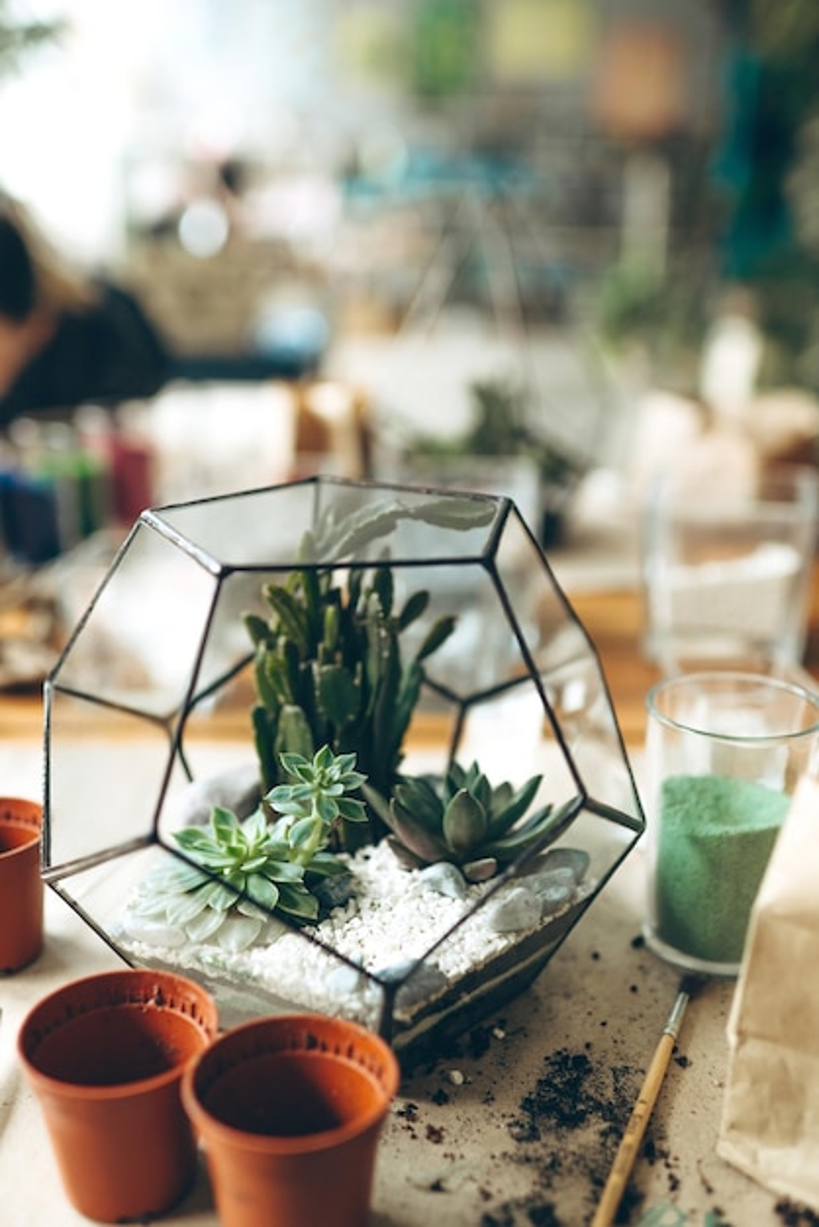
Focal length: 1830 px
The distance between the camera and the glass geometric terrarium at (367, 694) comes out to 62.9 centimeters.
When the small cactus at (347, 645) and the terracotta pot at (118, 1086) are compared by camera distance, the farther is the small cactus.
The small cactus at (347, 645) and the terracotta pot at (118, 1086) sit about 18.1 centimeters from each other.
Of the green rosette succulent at (257, 857) and pixel (727, 710), the more distant from the viewpoint is pixel (727, 710).
The distance between the camera and pixel (104, 1002) comes out to 54.5 centimeters.
Pixel (351, 522) lies at roughly 62.2 centimeters from the camera.
Looking through the camera, pixel (475, 1051) is about 59.4 centimeters away.
A string stretched from the glass geometric terrarium at (367, 694) to pixel (351, 522) would measure 6.0 centimeters.
